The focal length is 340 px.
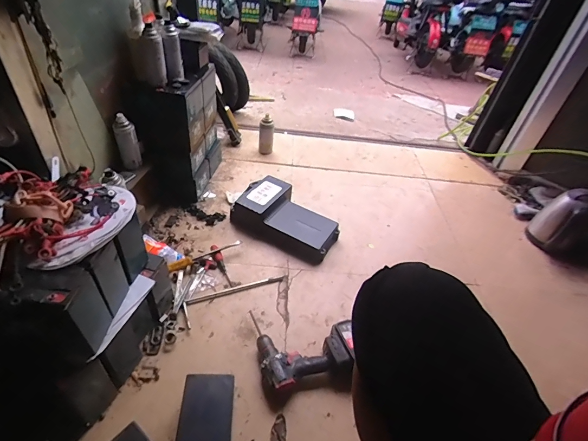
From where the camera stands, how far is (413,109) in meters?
2.39

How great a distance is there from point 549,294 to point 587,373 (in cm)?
32.1

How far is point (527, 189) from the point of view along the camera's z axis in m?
1.54

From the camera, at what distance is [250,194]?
1.17m

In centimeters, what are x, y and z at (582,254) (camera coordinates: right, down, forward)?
(95.6, 11.4, 116.4)

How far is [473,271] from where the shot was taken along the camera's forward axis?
1.15 metres

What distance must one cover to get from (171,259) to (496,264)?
3.471 feet

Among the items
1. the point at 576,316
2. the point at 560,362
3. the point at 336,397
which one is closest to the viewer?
the point at 336,397

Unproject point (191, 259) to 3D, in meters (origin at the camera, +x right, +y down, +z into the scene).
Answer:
(-0.308, 0.118, 1.017)

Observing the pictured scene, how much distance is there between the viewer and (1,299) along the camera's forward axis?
0.50 metres

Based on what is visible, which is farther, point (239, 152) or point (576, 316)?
point (239, 152)

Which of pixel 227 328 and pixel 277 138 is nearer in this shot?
pixel 227 328

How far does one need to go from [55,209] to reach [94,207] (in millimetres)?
72

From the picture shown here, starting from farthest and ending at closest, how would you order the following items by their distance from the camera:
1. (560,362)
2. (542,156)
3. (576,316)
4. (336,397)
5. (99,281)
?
1. (542,156)
2. (576,316)
3. (560,362)
4. (336,397)
5. (99,281)

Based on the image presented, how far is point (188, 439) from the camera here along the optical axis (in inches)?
23.82

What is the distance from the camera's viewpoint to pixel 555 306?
1.09 m

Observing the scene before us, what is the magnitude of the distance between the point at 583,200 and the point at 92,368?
4.853ft

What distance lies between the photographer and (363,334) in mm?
448

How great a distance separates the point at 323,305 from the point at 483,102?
1.67 metres

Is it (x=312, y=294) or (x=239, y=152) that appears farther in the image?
(x=239, y=152)

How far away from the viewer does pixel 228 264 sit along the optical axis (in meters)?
1.03

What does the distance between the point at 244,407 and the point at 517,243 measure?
3.724ft

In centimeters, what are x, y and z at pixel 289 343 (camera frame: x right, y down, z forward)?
(-1.3, 31.1, 86.7)
